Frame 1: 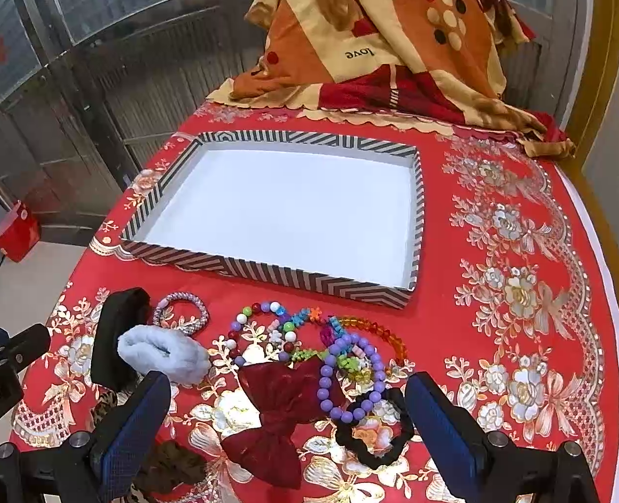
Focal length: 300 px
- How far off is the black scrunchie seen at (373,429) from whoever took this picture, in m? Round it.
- Around 0.21 meters
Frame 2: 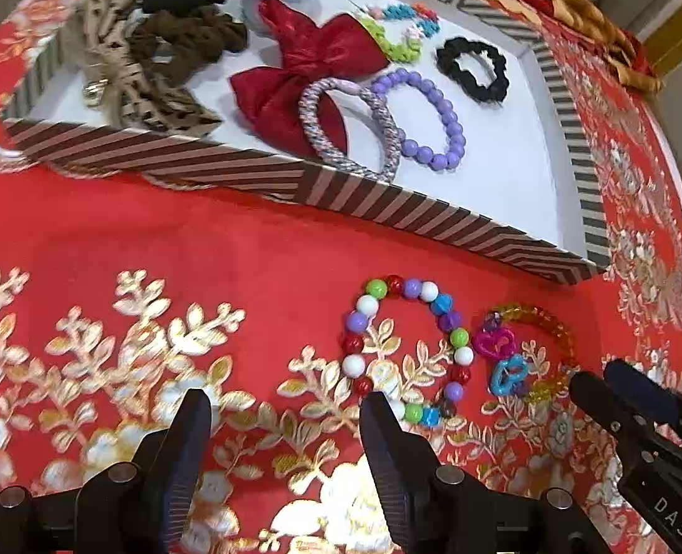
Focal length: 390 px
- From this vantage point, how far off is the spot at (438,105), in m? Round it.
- Around 0.22 meters
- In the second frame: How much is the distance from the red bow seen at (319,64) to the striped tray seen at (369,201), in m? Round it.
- Around 0.09 meters
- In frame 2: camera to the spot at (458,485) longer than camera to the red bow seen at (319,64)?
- No
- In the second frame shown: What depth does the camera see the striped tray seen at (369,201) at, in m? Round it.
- Around 0.17 meters
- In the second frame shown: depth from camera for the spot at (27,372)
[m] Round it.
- Around 0.12 meters
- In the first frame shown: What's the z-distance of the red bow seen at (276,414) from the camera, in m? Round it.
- Around 0.21 meters
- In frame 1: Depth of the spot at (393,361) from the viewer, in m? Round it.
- Around 0.24 meters
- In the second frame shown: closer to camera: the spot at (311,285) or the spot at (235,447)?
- The spot at (235,447)
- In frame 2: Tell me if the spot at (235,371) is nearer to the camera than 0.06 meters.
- No
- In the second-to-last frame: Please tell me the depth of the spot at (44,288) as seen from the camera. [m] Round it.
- Around 1.35 meters
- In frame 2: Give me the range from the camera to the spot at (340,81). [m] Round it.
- Around 0.18 meters
